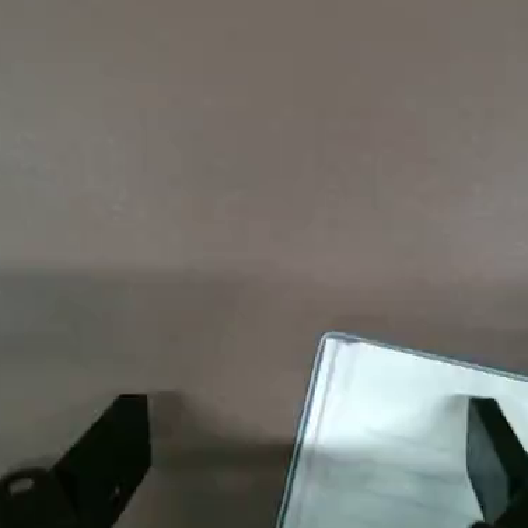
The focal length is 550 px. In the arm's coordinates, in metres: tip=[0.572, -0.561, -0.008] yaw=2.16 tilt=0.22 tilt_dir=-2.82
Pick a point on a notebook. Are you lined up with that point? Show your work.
Notebook: pixel (380, 486)
Where the gripper would land: (311, 403)
Gap right in the image ≈ 0.018 m
Gap up in the image ≈ -0.019 m
Image right, in the arm's axes = (cos(yaw), sin(yaw)) = (cos(2.16), sin(2.16)) = (-0.556, 0.831)
Image up, in the arm's axes = (-sin(yaw), cos(yaw)) = (-0.831, -0.556)
Move = gap right × image right + gap up × image up = 0.018 × (-0.556, 0.831) + (-0.019) × (-0.831, -0.556) = (0.006, 0.026) m
New position = tip + move = (0.572, -0.561) + (0.006, 0.026) = (0.578, -0.535) m
Distance to move = √(0.006² + 0.026²) = 0.027 m
Lined up (within 0.02 m)? 0.027 ≥ 0.02, so no
